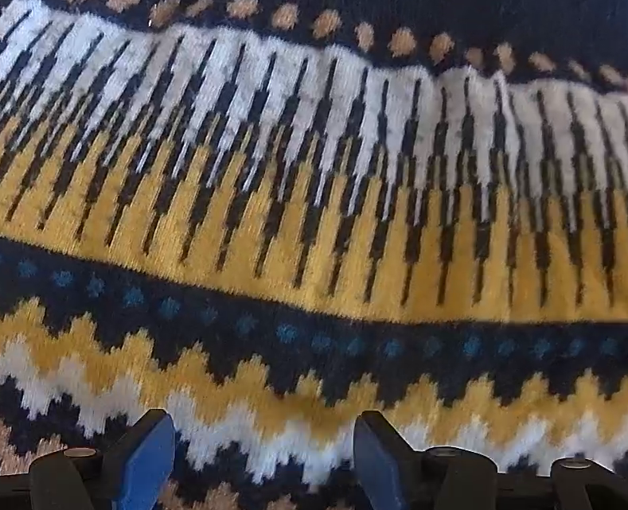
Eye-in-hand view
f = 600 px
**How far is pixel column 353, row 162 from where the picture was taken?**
18.7 cm

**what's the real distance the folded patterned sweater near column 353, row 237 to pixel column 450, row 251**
3.0 cm

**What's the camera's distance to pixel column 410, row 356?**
16.8 cm

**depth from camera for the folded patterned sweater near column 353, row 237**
17.9 cm

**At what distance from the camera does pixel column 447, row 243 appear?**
18.0 cm

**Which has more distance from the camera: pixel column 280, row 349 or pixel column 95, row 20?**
pixel column 95, row 20

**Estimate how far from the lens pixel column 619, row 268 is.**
17.8 cm

